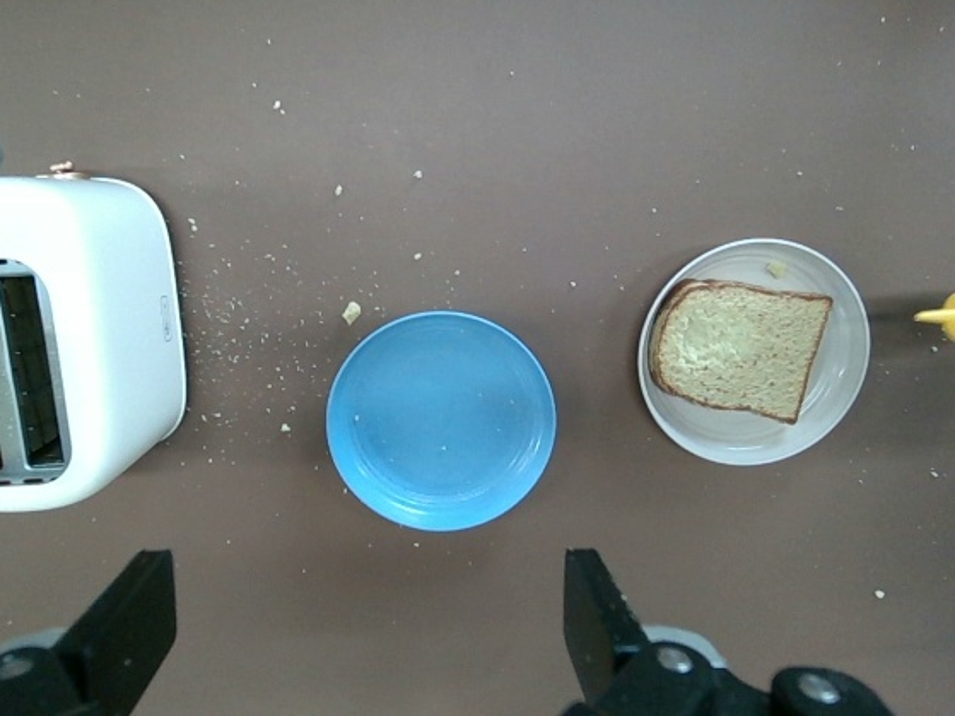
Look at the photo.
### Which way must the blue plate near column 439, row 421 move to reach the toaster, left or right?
Left.

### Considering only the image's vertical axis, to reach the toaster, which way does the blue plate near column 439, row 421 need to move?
Up.

